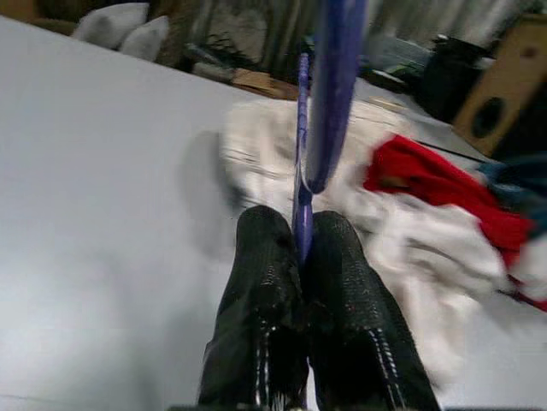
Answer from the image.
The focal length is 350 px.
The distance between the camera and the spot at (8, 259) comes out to 19.8 centimetres.
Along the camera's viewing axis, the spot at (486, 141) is 86.5 centimetres out.
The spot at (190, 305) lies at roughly 21.4 centimetres from the camera.
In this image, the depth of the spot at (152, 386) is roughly 16.8 centimetres.
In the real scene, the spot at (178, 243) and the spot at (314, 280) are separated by 20.3 centimetres, point to point.
